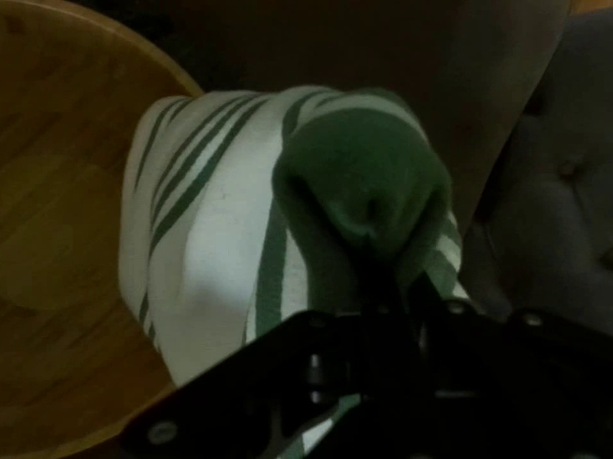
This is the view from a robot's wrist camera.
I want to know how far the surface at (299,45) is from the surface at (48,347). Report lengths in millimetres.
372
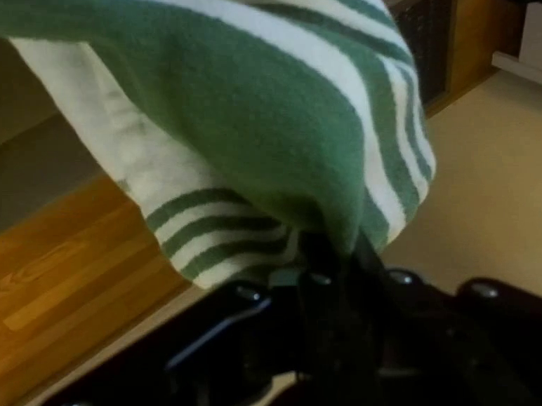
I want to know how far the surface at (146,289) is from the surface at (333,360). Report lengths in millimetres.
1544
